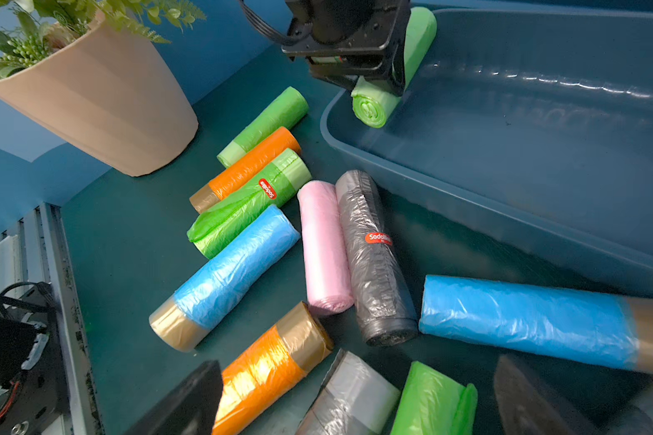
[request] Seen from my wrist camera, is the grey roll at (336, 420) above or below my line, and how far? Answer in centimeters.
[reply] Down by 10.0 cm.
[request] Seen from my wrist camera, is the bright green roll at (427, 420) above or below my line, and how far? Answer in centimeters.
[reply] Down by 9.0 cm.
[request] Right or left: which way to slide the gripper toward the grey roll at (336, 420)?
[reply] Left.
[request] how far till the fingertips are even with the grey roll at (336, 420)
Answer in centimeters.
[reply] 4.7 cm.
[request] What lateral correction lines the TCP up with the bright green roll at (427, 420)? Answer in centimeters.
[reply] Right by 4.5 cm.
